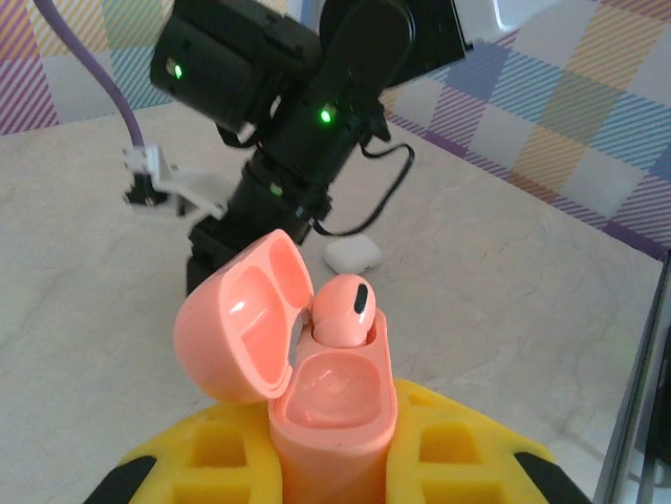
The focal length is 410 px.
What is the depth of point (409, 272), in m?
0.451
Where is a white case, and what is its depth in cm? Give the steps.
Location: (350, 252)
Opposite edges: (324, 261), (379, 250)
Apparent size = √((379 − 324)² + (261 − 250)²) = 56 px
Actual size ≈ 6.2 cm
Distance = focal length × actual size / apparent size = 410 × 6.2 / 56 = 45.4 cm
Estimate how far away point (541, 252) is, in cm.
52.8
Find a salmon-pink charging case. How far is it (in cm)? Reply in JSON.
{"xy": [333, 404], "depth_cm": 6.7}
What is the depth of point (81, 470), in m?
0.254
